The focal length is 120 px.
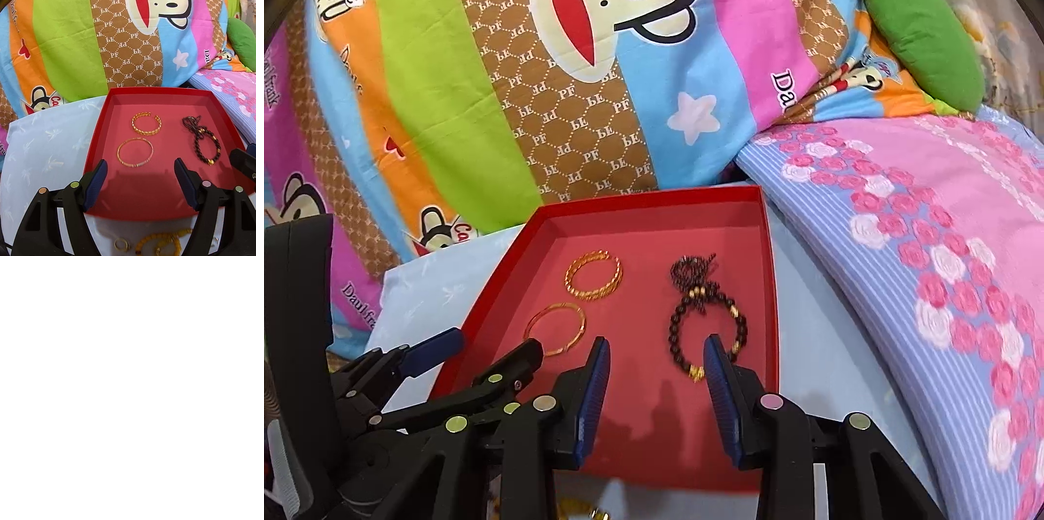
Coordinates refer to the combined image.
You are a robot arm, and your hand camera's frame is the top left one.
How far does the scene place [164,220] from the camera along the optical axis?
0.13 meters

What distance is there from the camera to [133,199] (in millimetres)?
153

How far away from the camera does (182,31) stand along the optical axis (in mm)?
216

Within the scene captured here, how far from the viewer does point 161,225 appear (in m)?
0.12

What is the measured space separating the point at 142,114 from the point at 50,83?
0.851 ft

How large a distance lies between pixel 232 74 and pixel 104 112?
499 millimetres

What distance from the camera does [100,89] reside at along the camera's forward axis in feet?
0.95

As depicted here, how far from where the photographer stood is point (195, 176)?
7.7 centimetres

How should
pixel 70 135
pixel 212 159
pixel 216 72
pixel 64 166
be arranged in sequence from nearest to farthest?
pixel 212 159, pixel 64 166, pixel 70 135, pixel 216 72

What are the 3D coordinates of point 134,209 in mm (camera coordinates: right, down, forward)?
(6, 115, 143)

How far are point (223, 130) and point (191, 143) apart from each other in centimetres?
7.9

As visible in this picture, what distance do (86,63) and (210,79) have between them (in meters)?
0.35

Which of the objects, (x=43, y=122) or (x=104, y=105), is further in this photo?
(x=43, y=122)

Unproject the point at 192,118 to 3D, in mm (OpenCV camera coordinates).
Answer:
(136, -20, 230)

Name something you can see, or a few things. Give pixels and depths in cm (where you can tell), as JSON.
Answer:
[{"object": "small dark chain", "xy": [191, 120]}, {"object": "small ring", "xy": [121, 244]}, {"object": "thin rose-gold bangle", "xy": [135, 152]}, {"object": "dark bead bracelet", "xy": [206, 146]}, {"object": "striped cartoon quilt", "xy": [120, 49], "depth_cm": 23.0}, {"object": "red tray", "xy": [159, 89], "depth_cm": 25.1}]

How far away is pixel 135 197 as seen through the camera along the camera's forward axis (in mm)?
156

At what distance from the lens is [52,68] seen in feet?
0.75

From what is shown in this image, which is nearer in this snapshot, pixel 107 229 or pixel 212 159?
pixel 107 229
